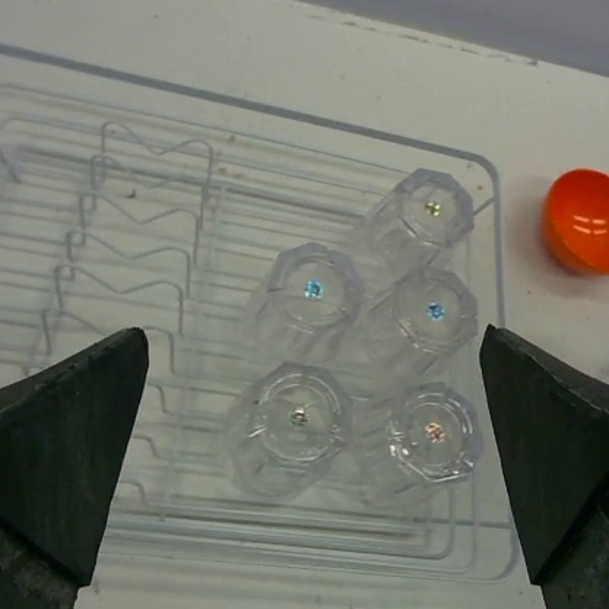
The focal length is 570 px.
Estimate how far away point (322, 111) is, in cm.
57.9
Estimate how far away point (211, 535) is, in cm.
39.9
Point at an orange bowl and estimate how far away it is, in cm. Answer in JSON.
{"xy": [596, 225], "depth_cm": 57.3}
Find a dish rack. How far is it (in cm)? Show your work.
Position in the image: (73, 200)
Edge pixels: (155, 556), (257, 104)
Size in pixels = √((257 − 155)² + (556 − 104)²) = 463 px
Physical size ≈ 40.0 cm
Depth = focal length × physical size ÷ size in pixels = 570 × 40.0 ÷ 463 = 49.2 cm
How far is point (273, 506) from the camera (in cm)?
41.8
